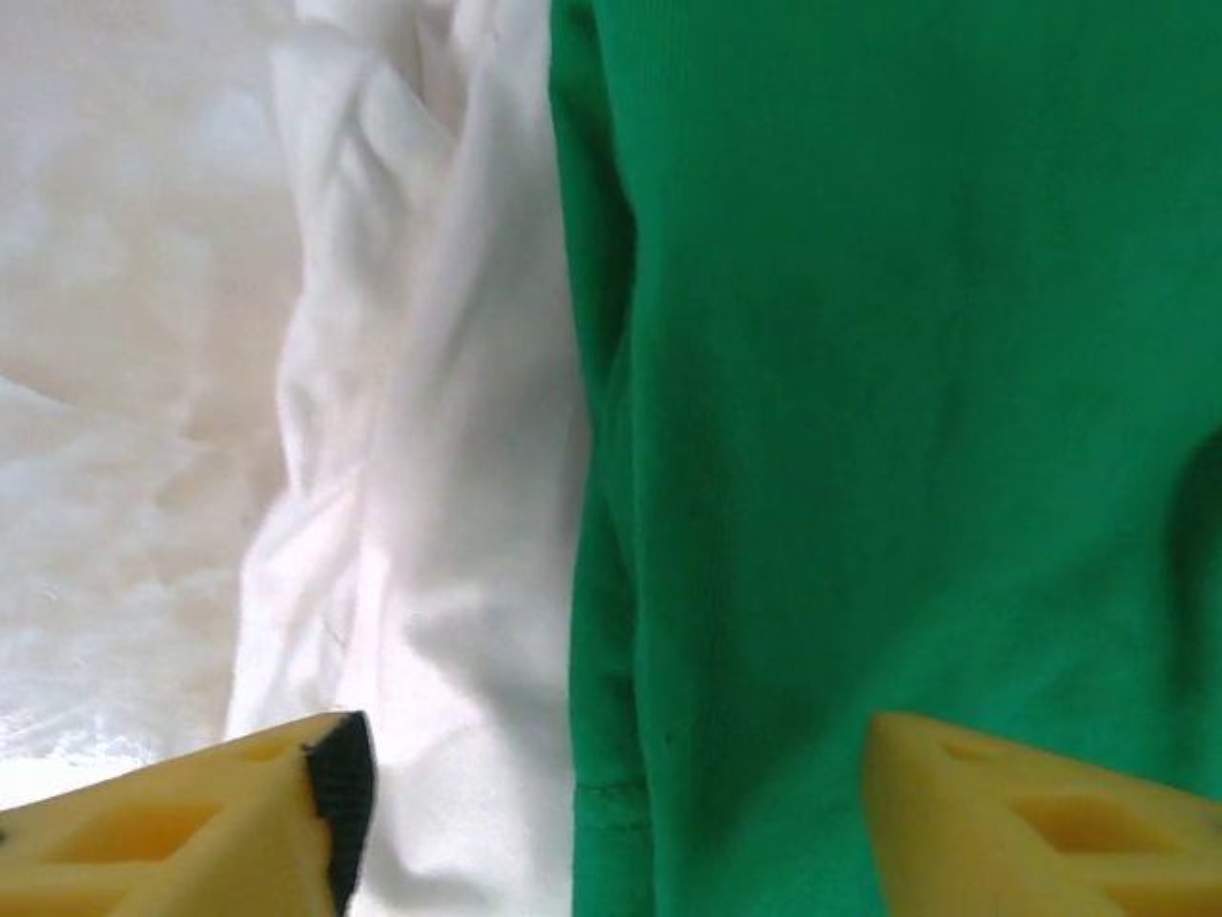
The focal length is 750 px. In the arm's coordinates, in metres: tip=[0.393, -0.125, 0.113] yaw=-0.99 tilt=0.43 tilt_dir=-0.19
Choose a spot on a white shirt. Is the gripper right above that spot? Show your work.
White shirt: at (421, 516)
Spot straight below the gripper: (536, 625)
Error right in the picture ≈ -0.020 m
Error up in the picture ≈ 0.021 m
Picture right, in the arm's axes = (cos(yaw), sin(yaw)) = (cos(-0.99), sin(-0.99)) = (0.549, -0.836)
Picture up, in the arm's axes = (-sin(yaw), cos(yaw)) = (0.836, 0.549)
Move = error right · picture right + error up · picture up = -0.020 · (0.549, -0.836) + 0.021 · (0.836, 0.549) = (0.007, 0.028) m
Goal = tip + move = (0.393, -0.125) + (0.007, 0.028) = (0.400, -0.097) m
Length of the move = √(0.007² + 0.028²) = 0.029 m
Lined up (within 0.02 m)? 0.029 ≥ 0.02, so no
